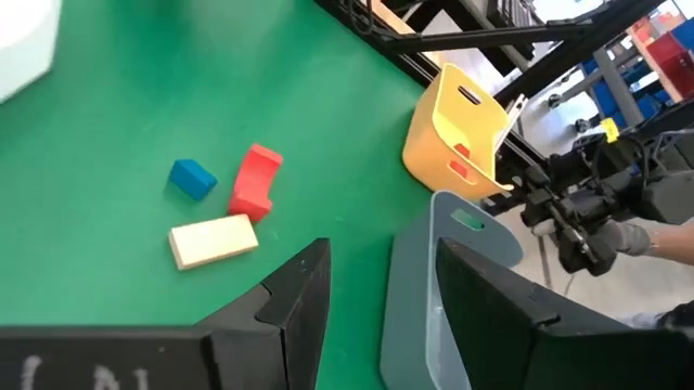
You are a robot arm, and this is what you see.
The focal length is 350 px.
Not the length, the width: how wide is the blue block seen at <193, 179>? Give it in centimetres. 3 centimetres
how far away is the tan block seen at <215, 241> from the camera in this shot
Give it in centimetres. 27 centimetres
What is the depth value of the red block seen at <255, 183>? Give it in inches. 12 inches
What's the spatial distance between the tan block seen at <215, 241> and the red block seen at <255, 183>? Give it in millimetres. 64 millimetres
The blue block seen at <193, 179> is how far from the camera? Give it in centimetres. 27 centimetres
